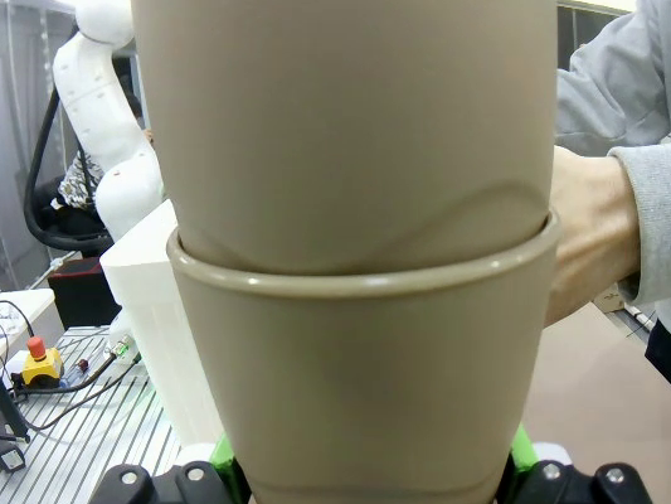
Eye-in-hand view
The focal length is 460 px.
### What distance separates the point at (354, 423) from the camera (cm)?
Roughly 7.2cm from the viewpoint.

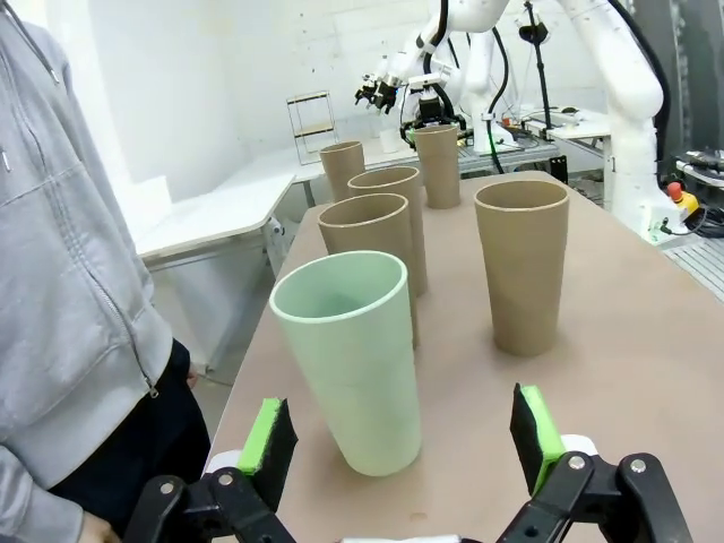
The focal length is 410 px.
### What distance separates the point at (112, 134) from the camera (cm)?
Roughly 154.8cm from the viewpoint.

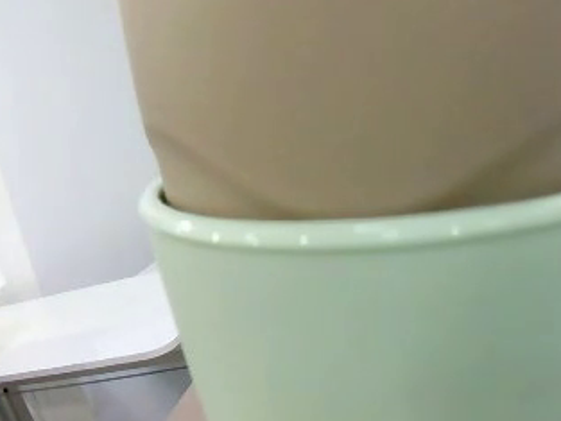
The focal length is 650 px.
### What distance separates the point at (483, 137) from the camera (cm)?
Roughly 6.1cm from the viewpoint.

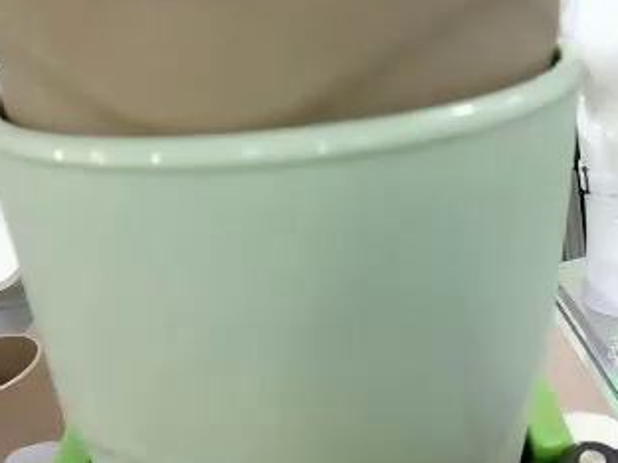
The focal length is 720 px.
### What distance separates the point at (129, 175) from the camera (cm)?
Roughly 6.6cm from the viewpoint.

